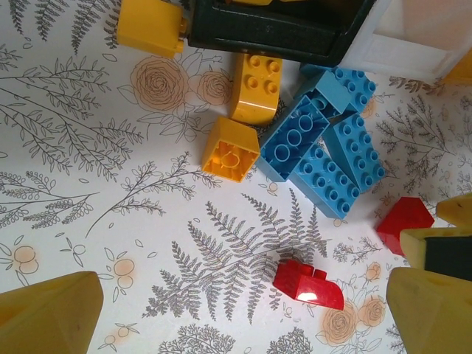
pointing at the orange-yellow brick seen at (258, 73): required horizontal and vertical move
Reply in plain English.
0.5 in right and 1.9 in up should do it.

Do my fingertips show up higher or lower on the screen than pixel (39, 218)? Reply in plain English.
The fingertips are lower in the picture.

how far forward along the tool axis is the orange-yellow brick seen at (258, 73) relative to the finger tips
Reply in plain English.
That'd be 6.1 in.

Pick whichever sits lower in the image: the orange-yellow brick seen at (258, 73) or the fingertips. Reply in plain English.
The fingertips are lower in the image.

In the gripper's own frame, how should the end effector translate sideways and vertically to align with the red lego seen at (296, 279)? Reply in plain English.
To line the gripper up with the red lego seen at (296, 279) in its own frame, it should move 1.6 in right and 3.5 in down.

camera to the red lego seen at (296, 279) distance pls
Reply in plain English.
The depth is 8.3 in.

